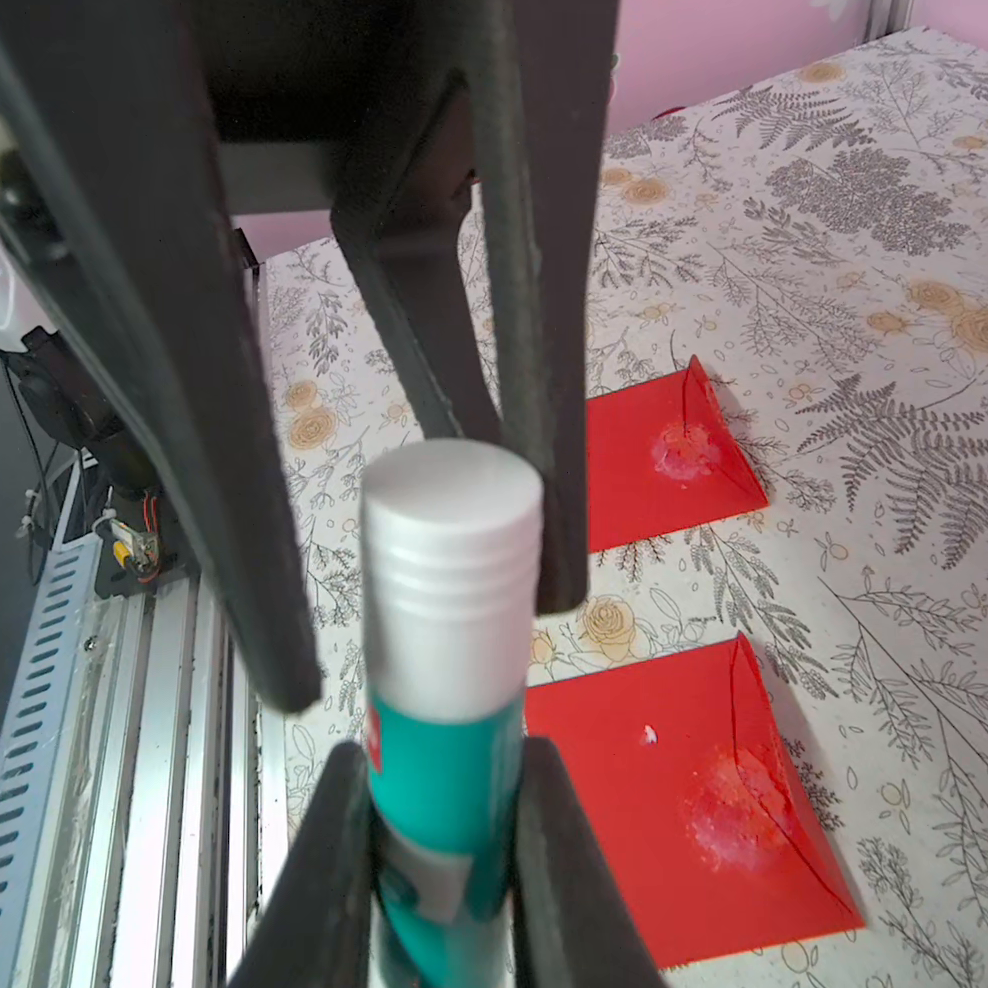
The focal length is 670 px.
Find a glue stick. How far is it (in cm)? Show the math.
Location: (453, 498)
Edges: (366, 722), (522, 726)
Apparent size = sqrt((522 - 366)^2 + (726 - 722)^2) = 156 px
Real size: about 1.8 cm
Distance from the camera = focal length * real size / apparent size = 670 * 1.8 / 156 = 7.7 cm
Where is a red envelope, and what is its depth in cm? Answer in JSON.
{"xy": [693, 798], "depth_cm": 29.5}
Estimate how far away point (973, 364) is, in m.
0.408
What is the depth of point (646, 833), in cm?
29.1
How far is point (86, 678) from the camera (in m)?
0.407
